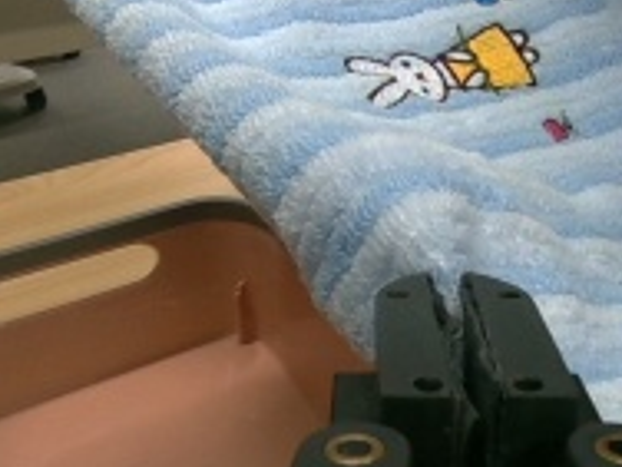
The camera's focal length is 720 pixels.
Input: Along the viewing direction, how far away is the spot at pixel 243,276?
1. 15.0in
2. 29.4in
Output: 1
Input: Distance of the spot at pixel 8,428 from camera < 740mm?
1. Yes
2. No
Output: 1
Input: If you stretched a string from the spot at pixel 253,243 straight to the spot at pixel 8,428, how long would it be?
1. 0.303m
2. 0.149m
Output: 2
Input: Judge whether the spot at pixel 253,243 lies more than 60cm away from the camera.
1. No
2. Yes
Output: 1
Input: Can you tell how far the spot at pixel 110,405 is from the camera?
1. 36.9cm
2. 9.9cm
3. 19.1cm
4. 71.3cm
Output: 1
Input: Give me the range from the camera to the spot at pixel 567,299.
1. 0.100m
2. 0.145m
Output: 2
